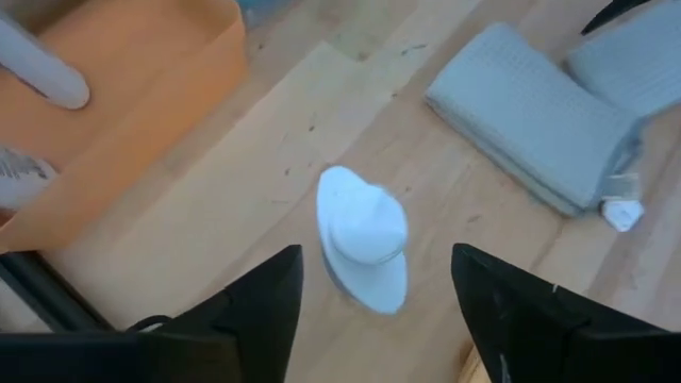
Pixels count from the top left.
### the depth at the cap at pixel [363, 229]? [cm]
That's 12cm.

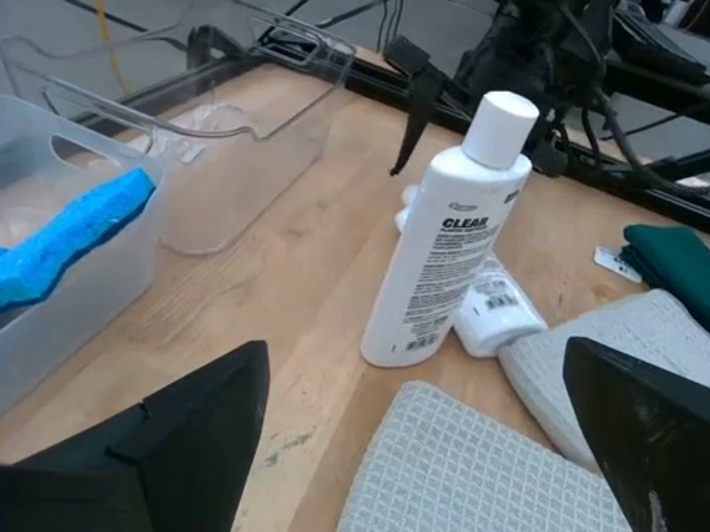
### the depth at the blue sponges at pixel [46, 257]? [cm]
That's 23cm.

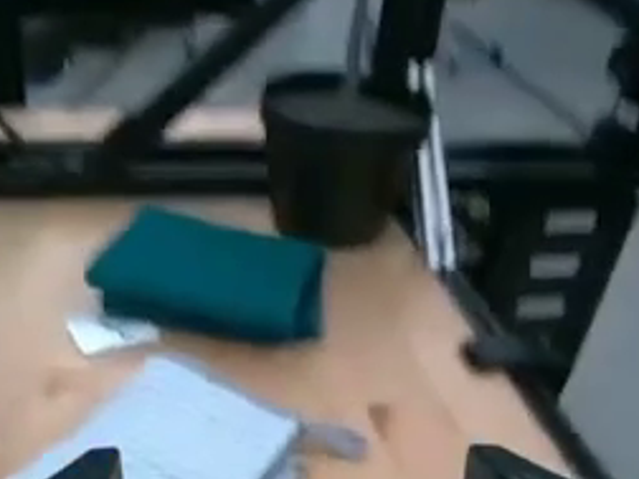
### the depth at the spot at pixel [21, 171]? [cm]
That's 60cm.

